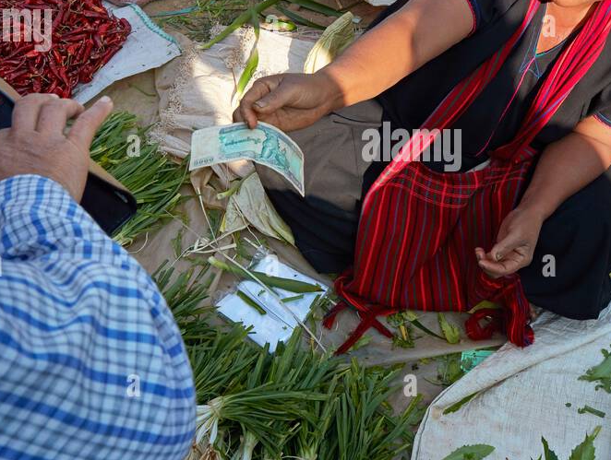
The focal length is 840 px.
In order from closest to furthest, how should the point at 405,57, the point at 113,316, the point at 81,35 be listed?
1. the point at 113,316
2. the point at 405,57
3. the point at 81,35

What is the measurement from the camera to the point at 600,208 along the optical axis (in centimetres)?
240

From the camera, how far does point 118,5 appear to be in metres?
3.71

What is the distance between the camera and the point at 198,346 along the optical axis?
2.39 meters

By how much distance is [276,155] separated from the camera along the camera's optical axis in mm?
2119

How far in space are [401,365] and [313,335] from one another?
28 cm

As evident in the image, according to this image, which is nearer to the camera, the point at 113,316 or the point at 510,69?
the point at 113,316

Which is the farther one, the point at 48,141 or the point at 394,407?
the point at 394,407

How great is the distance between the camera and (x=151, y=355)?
4.07ft

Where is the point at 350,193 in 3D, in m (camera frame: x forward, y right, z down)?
(2.60, 0.14, -0.11)

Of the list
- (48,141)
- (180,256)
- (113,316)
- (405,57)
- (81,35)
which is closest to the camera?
(113,316)

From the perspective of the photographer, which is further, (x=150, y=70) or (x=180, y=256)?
(x=150, y=70)

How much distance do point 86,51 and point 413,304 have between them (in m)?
1.64

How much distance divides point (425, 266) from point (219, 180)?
2.60 ft

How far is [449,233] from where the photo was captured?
256 centimetres

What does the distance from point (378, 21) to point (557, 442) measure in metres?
1.32

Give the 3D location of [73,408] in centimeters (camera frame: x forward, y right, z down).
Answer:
(116, -30, 23)

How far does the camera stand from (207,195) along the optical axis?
289 centimetres

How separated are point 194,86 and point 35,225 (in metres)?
1.96

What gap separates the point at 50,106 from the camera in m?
1.52

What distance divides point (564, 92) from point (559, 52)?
0.13 metres

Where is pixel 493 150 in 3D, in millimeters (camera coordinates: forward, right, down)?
(2639, 602, -254)

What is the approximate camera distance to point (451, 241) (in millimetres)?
2572
